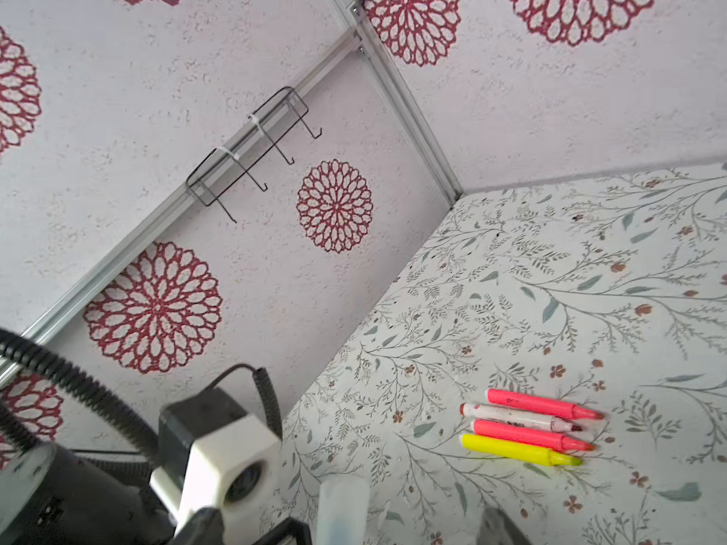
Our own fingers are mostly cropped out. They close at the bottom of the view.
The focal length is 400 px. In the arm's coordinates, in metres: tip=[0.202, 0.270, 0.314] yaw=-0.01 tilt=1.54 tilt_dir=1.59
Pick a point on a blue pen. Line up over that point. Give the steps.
Blue pen: pixel (336, 542)
Spot straight below the gripper: below the picture
Gap right in the picture ≈ -0.019 m
Gap up in the picture ≈ 0.015 m
Picture right, in the arm's axes = (cos(yaw), sin(yaw)) = (cos(-0.01), sin(-0.01)) = (1.000, -0.010)
Picture up, in the arm's axes = (-sin(yaw), cos(yaw)) = (0.010, 1.000)
Move = gap right * picture right + gap up * picture up = -0.019 * (1.000, -0.010) + 0.015 * (0.010, 1.000) = (-0.019, 0.015) m
Goal = tip + move = (0.202, 0.270) + (-0.019, 0.015) = (0.183, 0.285) m
Length of the move = sqrt((-0.019)^2 + 0.015^2) = 0.024 m
Lined up before moving (within 0.02 m)? 0.024 >= 0.02, so no
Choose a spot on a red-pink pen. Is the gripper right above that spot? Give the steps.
Red-pink pen: pixel (504, 397)
Spot straight below the gripper: below the picture
Gap right in the picture ≈ 0.009 m
Gap up in the picture ≈ 0.278 m
Picture right, in the arm's axes = (cos(yaw), sin(yaw)) = (cos(-0.01), sin(-0.01)) = (1.000, -0.010)
Picture up, in the arm's axes = (-sin(yaw), cos(yaw)) = (0.010, 1.000)
Move = gap right * picture right + gap up * picture up = 0.009 * (1.000, -0.010) + 0.278 * (0.010, 1.000) = (0.012, 0.278) m
Goal = tip + move = (0.202, 0.270) + (0.012, 0.278) = (0.214, 0.548) m
Length of the move = sqrt(0.012^2 + 0.278^2) = 0.278 m
Lined up (within 0.02 m)? 0.278 >= 0.02, so no
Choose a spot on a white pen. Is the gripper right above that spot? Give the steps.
White pen: pixel (531, 420)
Spot straight below the gripper: below the picture
Gap right in the picture ≈ 0.024 m
Gap up in the picture ≈ 0.238 m
Picture right, in the arm's axes = (cos(yaw), sin(yaw)) = (cos(-0.01), sin(-0.01)) = (1.000, -0.010)
Picture up, in the arm's axes = (-sin(yaw), cos(yaw)) = (0.010, 1.000)
Move = gap right * picture right + gap up * picture up = 0.024 * (1.000, -0.010) + 0.238 * (0.010, 1.000) = (0.026, 0.238) m
Goal = tip + move = (0.202, 0.270) + (0.026, 0.238) = (0.228, 0.508) m
Length of the move = sqrt(0.026^2 + 0.238^2) = 0.239 m
Lined up (within 0.02 m)? 0.239 >= 0.02, so no
